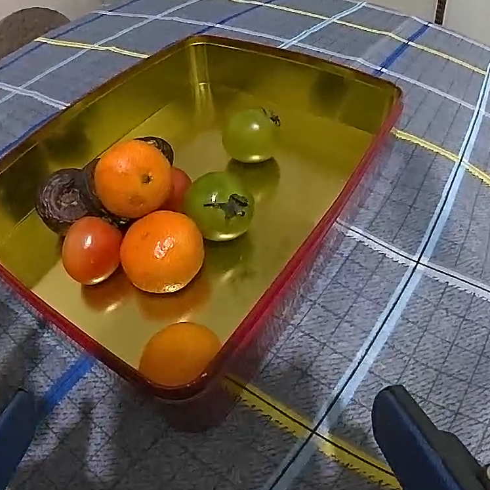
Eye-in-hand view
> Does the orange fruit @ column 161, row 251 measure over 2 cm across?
yes
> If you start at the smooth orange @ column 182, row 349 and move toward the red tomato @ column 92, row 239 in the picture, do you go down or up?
up
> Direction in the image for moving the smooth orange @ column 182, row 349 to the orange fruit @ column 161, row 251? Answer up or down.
up
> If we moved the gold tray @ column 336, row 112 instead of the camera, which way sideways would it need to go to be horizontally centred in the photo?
left
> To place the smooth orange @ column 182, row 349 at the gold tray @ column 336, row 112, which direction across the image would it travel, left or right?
right
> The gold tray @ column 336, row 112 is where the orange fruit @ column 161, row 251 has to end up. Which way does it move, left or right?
right
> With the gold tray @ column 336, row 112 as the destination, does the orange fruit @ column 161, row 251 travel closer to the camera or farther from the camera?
farther
